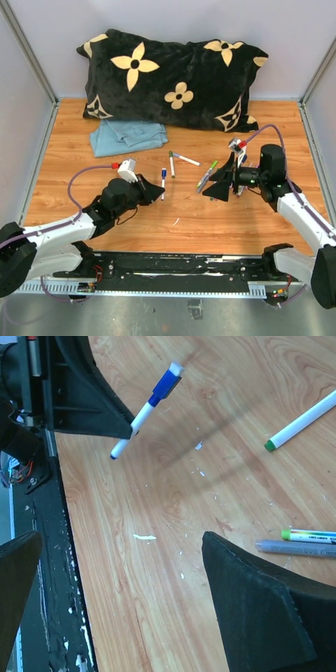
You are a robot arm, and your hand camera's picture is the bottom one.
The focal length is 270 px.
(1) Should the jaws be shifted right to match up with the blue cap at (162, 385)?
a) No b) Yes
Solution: b
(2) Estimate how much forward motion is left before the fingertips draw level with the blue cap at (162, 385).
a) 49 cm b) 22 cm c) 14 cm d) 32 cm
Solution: c
